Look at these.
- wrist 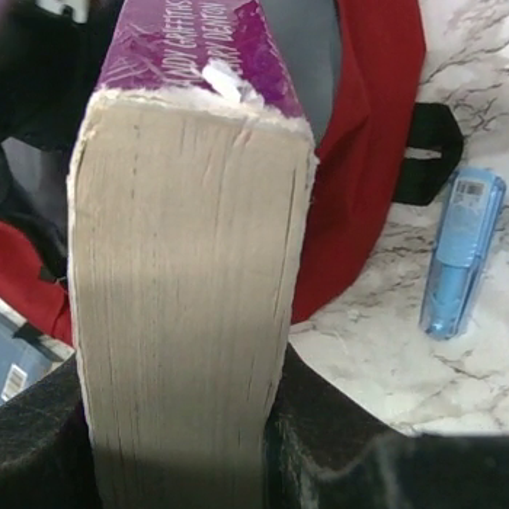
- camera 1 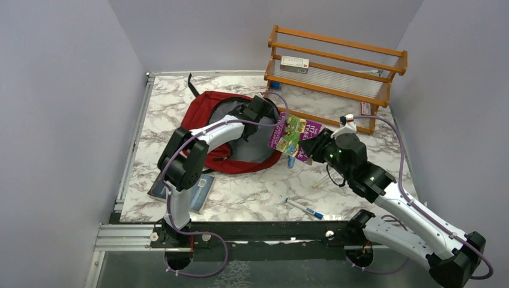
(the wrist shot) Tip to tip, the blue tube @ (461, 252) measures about 8.6 cm.
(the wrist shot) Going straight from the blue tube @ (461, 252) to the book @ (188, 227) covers 26.9 cm.
